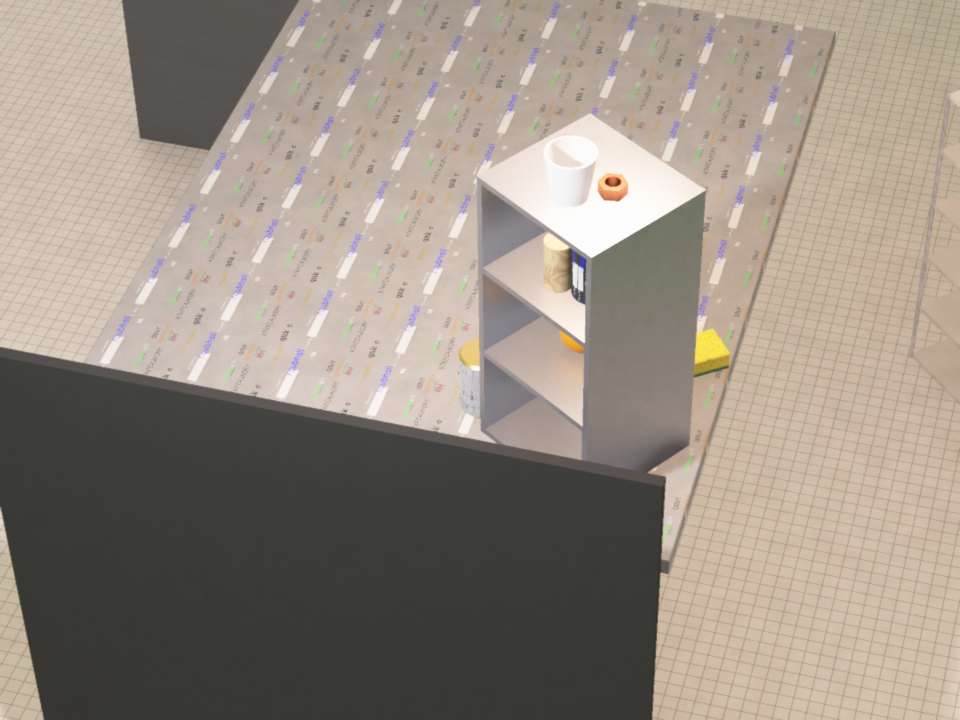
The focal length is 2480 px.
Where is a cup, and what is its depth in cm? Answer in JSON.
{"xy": [570, 169], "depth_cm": 345.7}
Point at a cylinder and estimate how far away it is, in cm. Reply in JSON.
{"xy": [556, 265], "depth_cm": 360.0}
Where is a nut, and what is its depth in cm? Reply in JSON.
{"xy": [612, 187], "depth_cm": 351.8}
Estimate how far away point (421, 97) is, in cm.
456.5
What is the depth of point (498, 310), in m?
3.76
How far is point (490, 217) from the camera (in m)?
3.63
